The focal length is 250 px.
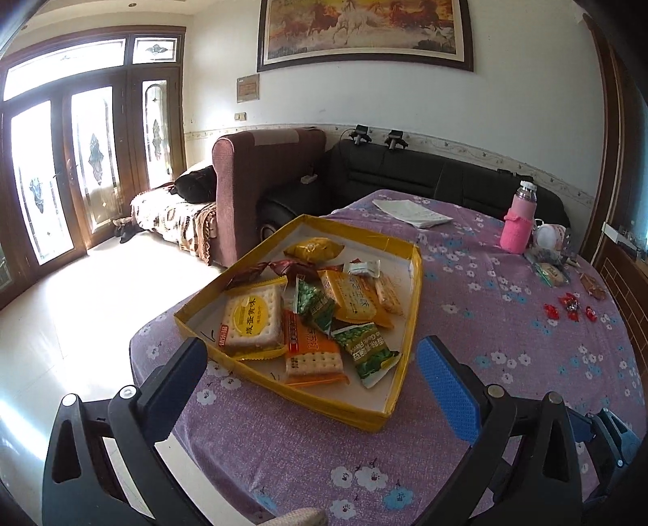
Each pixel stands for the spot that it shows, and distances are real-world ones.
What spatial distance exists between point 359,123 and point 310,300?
192.3 centimetres

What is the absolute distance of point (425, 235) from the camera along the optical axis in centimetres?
49.8

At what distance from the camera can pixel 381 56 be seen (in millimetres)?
1342

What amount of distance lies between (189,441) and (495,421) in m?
0.227

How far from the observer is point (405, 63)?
1.303m

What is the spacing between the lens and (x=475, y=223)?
0.631 m

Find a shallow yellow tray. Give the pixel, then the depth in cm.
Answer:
[324, 405], 17.8 cm

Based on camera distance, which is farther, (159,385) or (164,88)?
(164,88)

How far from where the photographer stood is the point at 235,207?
140.4cm

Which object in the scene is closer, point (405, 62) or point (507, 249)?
point (507, 249)

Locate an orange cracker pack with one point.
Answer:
(312, 356)

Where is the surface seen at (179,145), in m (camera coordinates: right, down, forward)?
(-1.770, -1.595, 2.715)

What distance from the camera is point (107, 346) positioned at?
1.029 meters

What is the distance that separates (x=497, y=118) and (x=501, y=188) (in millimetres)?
542

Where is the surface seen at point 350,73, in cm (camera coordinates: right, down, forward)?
(30.5, -153.0, 154.6)

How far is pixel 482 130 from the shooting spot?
1271 mm

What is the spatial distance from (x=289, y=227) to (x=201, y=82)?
122.84 inches

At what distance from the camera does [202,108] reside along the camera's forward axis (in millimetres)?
2414

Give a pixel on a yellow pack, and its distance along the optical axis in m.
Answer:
[312, 248], 0.368 m

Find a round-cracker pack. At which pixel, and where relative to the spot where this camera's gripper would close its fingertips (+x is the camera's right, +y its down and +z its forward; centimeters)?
(251,320), offset (-6.2, 2.2, 11.8)

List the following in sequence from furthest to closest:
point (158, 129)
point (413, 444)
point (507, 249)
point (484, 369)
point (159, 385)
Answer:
point (158, 129) → point (507, 249) → point (484, 369) → point (413, 444) → point (159, 385)
